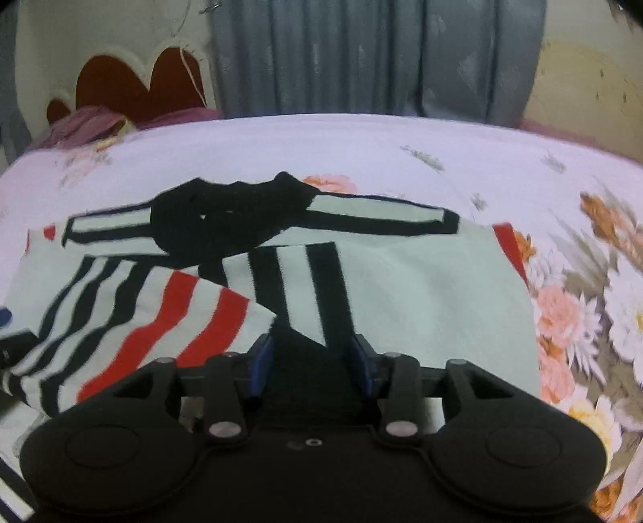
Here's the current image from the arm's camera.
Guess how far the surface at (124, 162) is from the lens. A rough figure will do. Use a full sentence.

Measured from the camera, the surface at (124, 162) is 0.35 meters away.

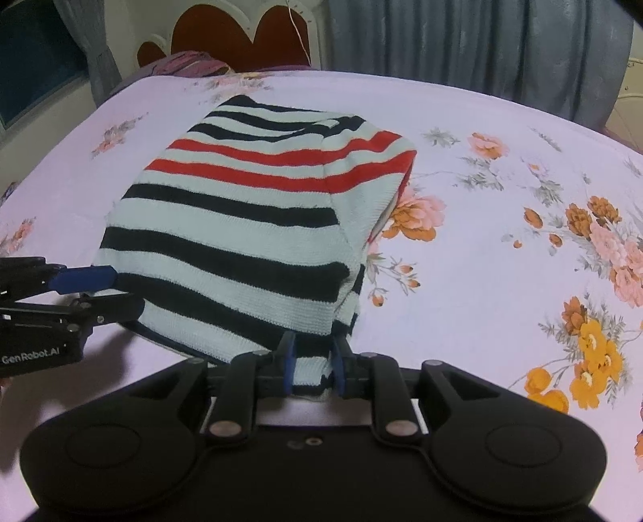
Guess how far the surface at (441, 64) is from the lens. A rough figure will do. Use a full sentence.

Measured from the camera, the surface at (441, 64) is 1.04 meters away.

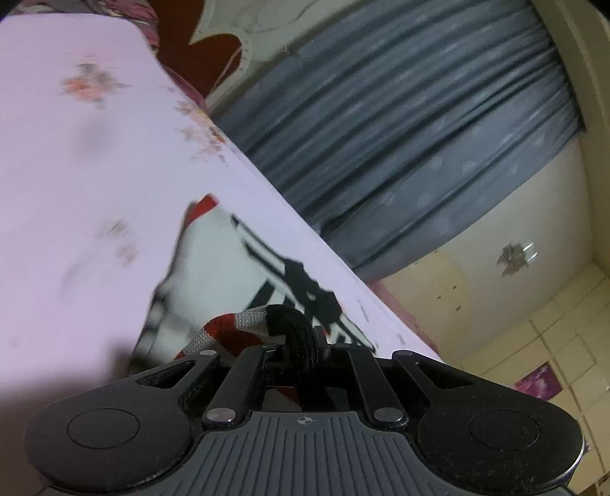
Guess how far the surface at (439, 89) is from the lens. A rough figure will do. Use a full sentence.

Measured from the camera, the surface at (439, 89) is 1.28 meters away.

